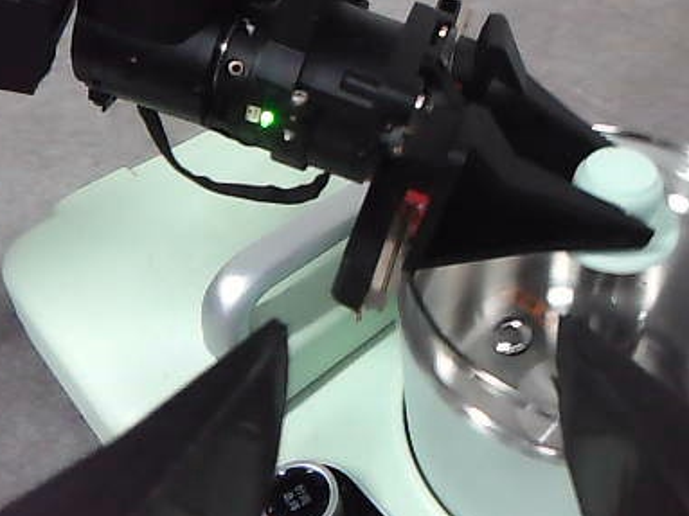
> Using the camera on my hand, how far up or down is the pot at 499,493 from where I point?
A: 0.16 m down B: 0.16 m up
A
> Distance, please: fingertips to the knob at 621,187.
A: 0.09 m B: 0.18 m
B
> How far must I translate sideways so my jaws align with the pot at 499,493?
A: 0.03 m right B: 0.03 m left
A
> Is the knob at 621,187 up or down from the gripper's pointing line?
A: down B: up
A
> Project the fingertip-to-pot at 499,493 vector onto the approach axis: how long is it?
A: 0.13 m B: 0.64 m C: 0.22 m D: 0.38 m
A
